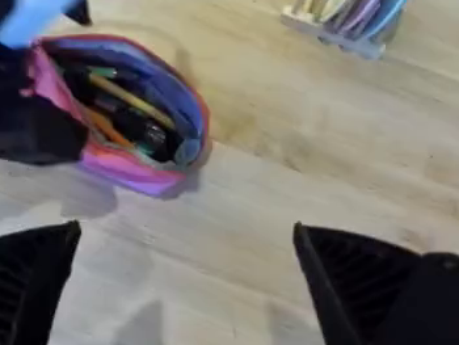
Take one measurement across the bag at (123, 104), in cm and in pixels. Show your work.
Physical size ≈ 16.5 cm
Endpoints: (77, 35), (176, 184)
Apparent size = √((176 − 77)² + (184 − 35)²) = 179 px
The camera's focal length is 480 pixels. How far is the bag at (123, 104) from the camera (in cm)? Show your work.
Depth = focal length × physical size / apparent size = 480 × 16.5 / 179 = 44.2 cm
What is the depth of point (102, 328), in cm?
45.3
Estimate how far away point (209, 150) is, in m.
0.52
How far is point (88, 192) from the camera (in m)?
0.49
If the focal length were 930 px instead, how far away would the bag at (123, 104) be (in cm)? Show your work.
Depth = focal length × physical size / apparent size = 930 × 16.5 / 179 = 85.7 cm
